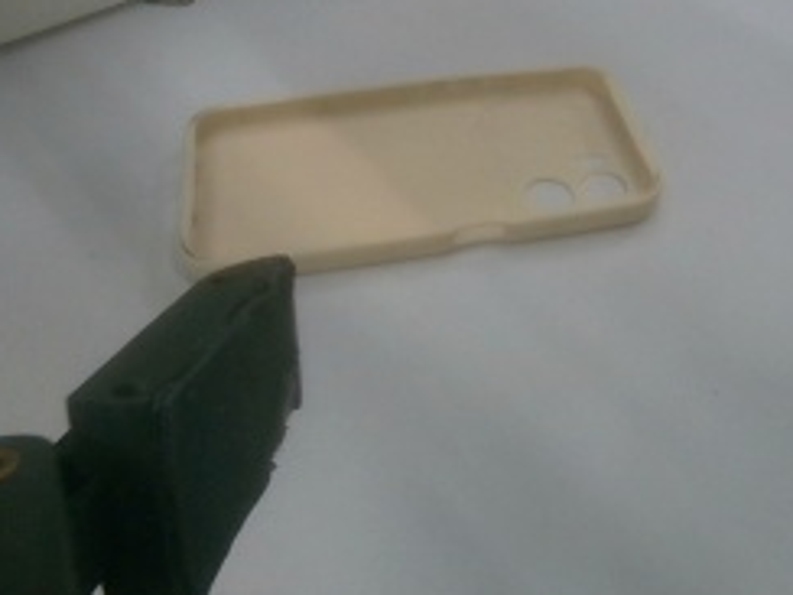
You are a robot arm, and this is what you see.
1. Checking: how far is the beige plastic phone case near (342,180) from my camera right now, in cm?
26.1 cm
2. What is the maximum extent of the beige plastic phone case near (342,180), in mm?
169 mm
